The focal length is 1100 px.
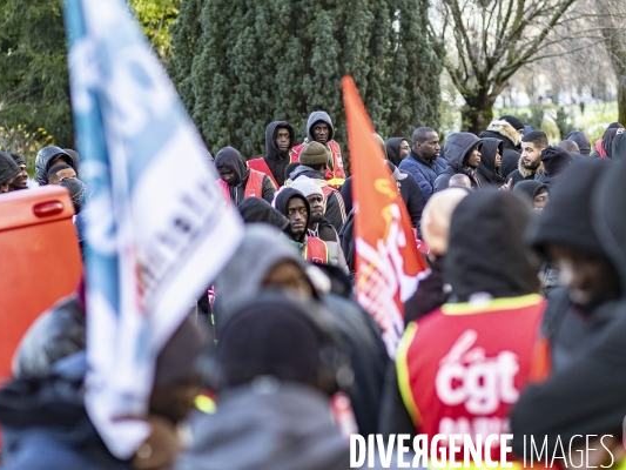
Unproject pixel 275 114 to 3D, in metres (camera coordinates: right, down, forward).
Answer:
(-0.55, -1.77, 16.15)

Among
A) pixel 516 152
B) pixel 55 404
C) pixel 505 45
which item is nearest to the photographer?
pixel 55 404

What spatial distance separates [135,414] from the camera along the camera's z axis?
8.66 feet

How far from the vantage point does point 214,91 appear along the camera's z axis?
16.4 metres

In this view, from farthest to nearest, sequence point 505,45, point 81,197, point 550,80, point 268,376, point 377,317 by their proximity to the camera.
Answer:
point 550,80 → point 505,45 → point 81,197 → point 377,317 → point 268,376

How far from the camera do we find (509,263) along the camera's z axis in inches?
132

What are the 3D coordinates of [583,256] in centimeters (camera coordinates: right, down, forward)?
(72, 6, 291)

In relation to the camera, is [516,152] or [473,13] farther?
[473,13]

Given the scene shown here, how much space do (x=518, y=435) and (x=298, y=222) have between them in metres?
5.04

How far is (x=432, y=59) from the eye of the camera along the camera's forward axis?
1717 cm

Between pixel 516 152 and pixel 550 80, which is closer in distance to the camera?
pixel 516 152

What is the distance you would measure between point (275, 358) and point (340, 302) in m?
1.61

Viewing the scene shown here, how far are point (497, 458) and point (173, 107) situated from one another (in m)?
1.38

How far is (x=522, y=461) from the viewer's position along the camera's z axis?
2949mm

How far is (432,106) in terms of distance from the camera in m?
17.4

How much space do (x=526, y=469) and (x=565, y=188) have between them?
2.56 feet

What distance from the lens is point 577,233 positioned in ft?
9.50

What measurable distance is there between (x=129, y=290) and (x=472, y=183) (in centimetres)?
777

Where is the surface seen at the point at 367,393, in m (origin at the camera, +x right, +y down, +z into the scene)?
(0.18, 0.52, 3.59)

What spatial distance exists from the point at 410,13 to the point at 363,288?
1303 centimetres

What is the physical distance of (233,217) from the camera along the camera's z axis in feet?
9.91

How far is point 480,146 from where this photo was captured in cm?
1083

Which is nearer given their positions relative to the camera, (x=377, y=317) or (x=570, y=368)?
(x=570, y=368)
